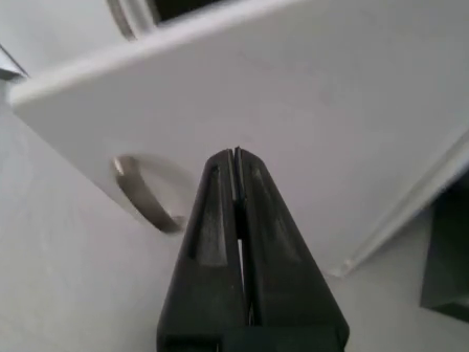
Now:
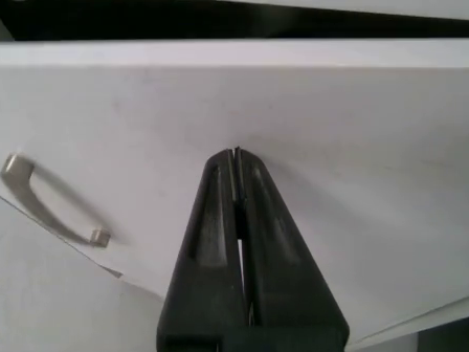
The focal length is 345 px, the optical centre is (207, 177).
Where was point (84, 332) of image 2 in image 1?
[120, 252]
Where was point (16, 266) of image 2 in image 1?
[57, 196]
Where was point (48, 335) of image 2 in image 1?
[89, 254]
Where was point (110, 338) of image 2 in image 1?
[144, 257]
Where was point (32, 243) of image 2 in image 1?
[71, 176]
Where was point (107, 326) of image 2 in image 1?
[141, 247]
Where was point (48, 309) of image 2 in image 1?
[88, 232]
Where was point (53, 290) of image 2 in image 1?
[92, 216]
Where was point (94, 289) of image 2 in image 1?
[128, 216]
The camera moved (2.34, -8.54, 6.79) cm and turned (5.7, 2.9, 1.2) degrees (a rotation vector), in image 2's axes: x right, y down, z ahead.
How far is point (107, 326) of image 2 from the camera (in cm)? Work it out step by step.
In image 1: (141, 247)
Lens distortion: small
With the camera's turn undone = (141, 247) rotated by (-5.7, -2.9, -1.2) degrees = (123, 286)
Parallax in y = 286 - 326 = -40 px
Pixels from centre = 286 - 177 = 109 px
Depth = (focal length × move down - pixels from centre × move ahead) / parallax = (345 × (-8.54) - 109 × 6.79) / (-40) = (-2946.3 - 740.11) / (-40) = -3686.41 / (-40) = 92.2 cm
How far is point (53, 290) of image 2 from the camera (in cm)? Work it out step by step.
In image 1: (92, 216)
Lens distortion: small
With the camera's turn undone = (92, 216) rotated by (-5.7, -2.9, -1.2) degrees = (71, 255)
Parallax in y = 255 - 290 = -35 px
Pixels from centre = 255 - 177 = 78 px
Depth = (focal length × move down - pixels from centre × move ahead) / parallax = (345 × (-8.54) - 78 × 6.79) / (-35) = (-2946.3 - 529.62) / (-35) = -3475.92 / (-35) = 99.3 cm
